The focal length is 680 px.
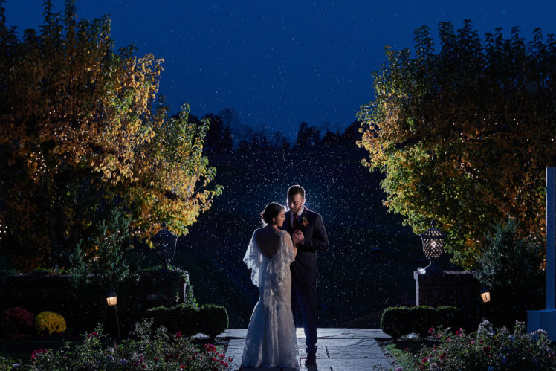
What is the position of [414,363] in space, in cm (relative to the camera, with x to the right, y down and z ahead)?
(133, 173, 661)

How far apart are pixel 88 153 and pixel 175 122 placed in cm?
339

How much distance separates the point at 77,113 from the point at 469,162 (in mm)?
9464

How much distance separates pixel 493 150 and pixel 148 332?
1101 cm

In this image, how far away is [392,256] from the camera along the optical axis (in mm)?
39533

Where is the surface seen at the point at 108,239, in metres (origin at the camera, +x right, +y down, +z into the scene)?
(-3.13, 1.00, 12.71)

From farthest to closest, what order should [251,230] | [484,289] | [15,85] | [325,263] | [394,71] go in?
[251,230]
[325,263]
[394,71]
[15,85]
[484,289]

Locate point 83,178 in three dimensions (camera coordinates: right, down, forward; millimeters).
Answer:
(-4682, -163, 16542)

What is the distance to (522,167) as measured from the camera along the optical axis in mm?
16491

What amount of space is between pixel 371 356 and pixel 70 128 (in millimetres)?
9060

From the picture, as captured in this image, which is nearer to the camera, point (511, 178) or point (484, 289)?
point (484, 289)

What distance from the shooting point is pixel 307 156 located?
244ft

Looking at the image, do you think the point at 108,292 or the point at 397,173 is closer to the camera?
the point at 108,292

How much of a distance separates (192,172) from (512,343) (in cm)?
1343

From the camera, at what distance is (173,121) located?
18338mm

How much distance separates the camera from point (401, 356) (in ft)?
30.9

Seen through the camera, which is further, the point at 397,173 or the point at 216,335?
the point at 397,173

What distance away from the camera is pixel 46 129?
593 inches

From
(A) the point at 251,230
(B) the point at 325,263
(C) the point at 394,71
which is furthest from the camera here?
(A) the point at 251,230

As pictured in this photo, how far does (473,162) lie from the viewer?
16820 millimetres

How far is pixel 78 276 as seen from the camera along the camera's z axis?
12659 millimetres

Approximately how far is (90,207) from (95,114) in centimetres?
226

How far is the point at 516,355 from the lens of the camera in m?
5.70
